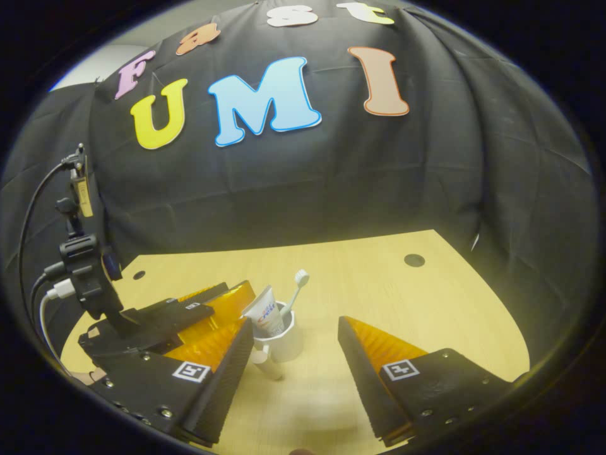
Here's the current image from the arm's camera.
How much distance separates the camera from the point at (236, 369) in mm?

Approx. 83 millimeters

Range to the small white toothpaste tube @ (266, 313) in mm?

Approx. 206 millimeters

Is the point at (271, 376) nearer to the camera than the point at (189, 360), or the other way round?

The point at (189, 360)

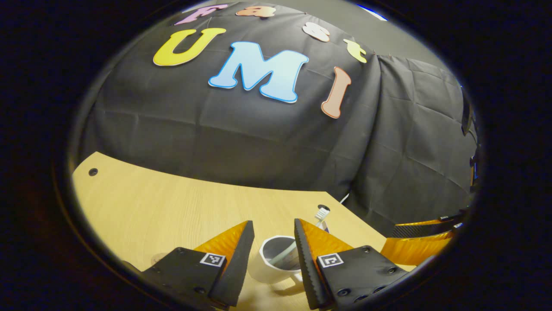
How much distance separates the camera from the pale wood worktop @ (164, 207) in mm?

Approx. 261 millimeters

Range to the point at (234, 137) in mm?

Approx. 559 millimeters

Is the point at (237, 204) nearer to the camera than the point at (290, 208), or the other way round?

The point at (237, 204)

